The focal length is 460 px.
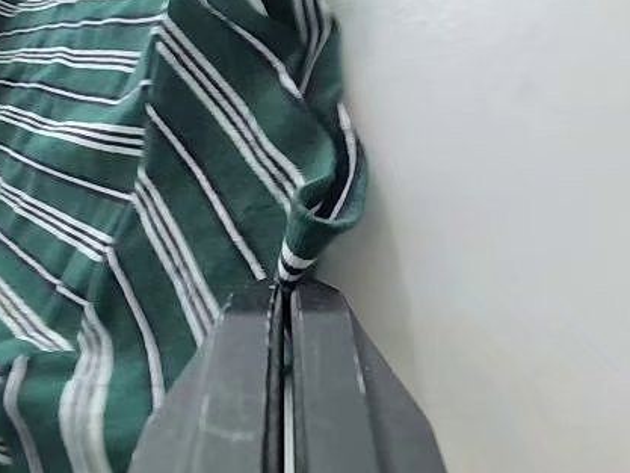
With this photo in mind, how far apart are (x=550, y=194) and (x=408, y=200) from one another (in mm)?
29

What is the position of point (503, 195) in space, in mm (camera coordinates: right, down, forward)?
(40, -8, 104)

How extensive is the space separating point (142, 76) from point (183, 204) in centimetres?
8.4

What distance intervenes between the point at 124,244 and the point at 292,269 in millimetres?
71

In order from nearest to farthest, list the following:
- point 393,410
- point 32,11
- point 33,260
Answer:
point 393,410 → point 33,260 → point 32,11

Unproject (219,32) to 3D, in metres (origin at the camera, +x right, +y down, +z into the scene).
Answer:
(-0.028, -0.060, 0.140)

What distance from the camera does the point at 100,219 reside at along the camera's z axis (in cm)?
18.4

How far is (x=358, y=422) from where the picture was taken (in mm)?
59

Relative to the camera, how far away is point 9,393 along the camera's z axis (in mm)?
147

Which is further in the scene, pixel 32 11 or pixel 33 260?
pixel 32 11

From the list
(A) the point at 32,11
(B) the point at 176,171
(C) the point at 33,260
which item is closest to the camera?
(B) the point at 176,171

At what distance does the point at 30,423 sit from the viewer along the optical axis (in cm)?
14.3

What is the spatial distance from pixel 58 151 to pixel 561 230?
0.686 feet

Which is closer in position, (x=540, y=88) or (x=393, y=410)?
(x=393, y=410)

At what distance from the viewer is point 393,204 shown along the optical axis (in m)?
0.12

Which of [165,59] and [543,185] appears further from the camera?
[165,59]

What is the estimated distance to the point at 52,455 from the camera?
0.459 ft

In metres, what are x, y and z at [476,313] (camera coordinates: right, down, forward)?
(0.034, 0.017, 0.100)

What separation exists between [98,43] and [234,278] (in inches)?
7.02

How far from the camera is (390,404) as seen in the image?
2.44 inches

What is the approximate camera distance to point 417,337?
10.3cm

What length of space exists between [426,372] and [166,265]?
0.08m

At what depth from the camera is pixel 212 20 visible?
14.1cm
